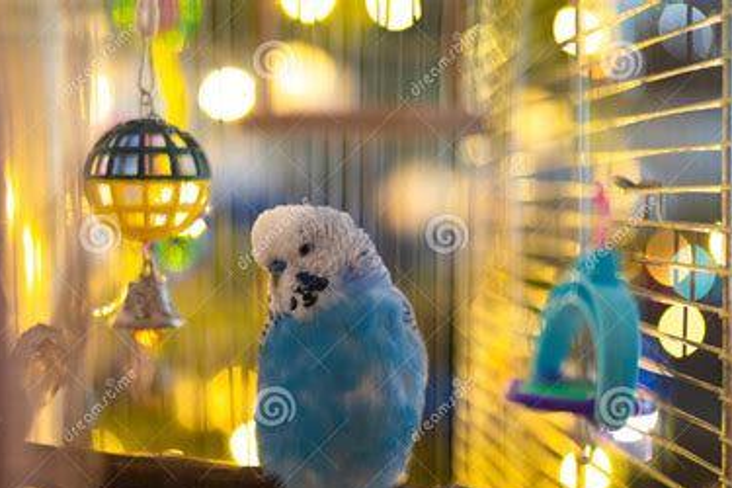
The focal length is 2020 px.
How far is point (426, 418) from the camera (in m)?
0.755
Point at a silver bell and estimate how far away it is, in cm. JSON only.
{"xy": [149, 303], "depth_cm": 74.9}
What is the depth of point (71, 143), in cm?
75.4
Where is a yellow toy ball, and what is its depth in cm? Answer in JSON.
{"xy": [147, 178], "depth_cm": 74.4}
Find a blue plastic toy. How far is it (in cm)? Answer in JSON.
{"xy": [610, 338], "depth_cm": 75.4}
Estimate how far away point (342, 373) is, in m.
0.744
